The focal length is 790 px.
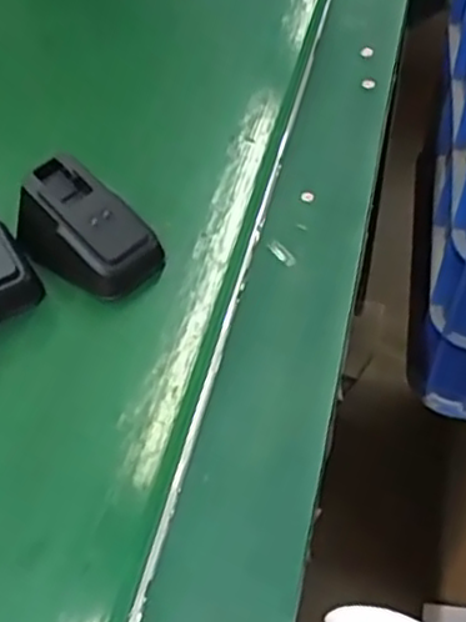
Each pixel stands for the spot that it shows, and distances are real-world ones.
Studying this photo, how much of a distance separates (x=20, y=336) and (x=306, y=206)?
155 mm

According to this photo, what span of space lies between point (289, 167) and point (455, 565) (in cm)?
69.8

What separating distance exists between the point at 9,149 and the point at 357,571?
71.6 centimetres

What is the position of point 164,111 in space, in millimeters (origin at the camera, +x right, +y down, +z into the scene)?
(-85, -249, 1009)

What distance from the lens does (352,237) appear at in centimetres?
39.4

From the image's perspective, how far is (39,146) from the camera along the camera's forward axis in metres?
1.087

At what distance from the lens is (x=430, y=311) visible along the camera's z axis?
2.175 ft

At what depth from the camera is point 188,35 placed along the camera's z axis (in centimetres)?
91.3

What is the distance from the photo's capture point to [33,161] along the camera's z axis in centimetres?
108.8

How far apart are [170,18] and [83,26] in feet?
0.402

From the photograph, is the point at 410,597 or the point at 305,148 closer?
the point at 305,148

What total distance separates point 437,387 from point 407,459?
343mm

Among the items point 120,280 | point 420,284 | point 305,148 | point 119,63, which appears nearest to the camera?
point 120,280

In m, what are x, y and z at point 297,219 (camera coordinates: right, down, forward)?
(0.033, -0.046, 0.402)

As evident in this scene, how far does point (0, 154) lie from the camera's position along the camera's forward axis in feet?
3.619

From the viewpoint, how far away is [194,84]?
37.77 inches

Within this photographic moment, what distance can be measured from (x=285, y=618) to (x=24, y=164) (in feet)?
3.085

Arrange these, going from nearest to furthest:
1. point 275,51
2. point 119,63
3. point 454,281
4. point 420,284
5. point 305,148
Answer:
1. point 305,148
2. point 454,281
3. point 420,284
4. point 275,51
5. point 119,63

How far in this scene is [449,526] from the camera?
3.201 ft

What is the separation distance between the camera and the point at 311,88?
49.4 cm

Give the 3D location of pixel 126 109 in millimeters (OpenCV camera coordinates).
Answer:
(-134, -255, 1026)

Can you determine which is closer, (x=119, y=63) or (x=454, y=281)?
(x=454, y=281)
